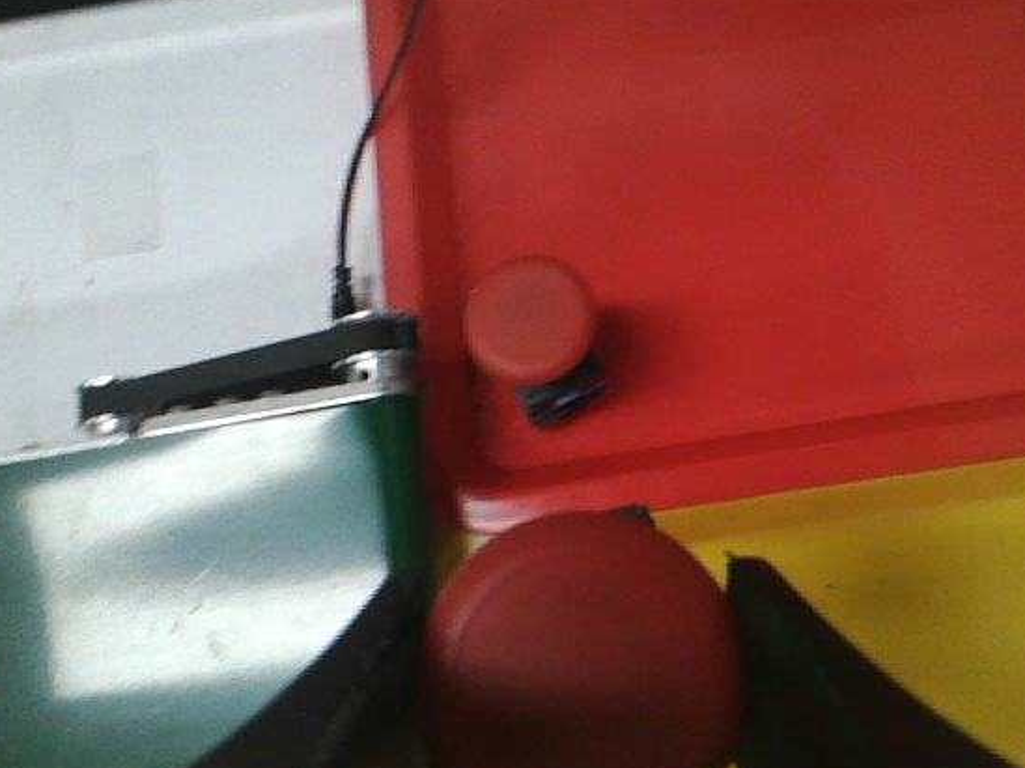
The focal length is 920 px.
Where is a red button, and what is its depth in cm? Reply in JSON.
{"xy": [531, 312], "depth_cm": 26.1}
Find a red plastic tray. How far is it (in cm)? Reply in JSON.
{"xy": [856, 197], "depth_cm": 34.5}
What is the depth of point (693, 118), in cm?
35.7
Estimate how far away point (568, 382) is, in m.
0.294
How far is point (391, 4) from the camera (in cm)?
34.3
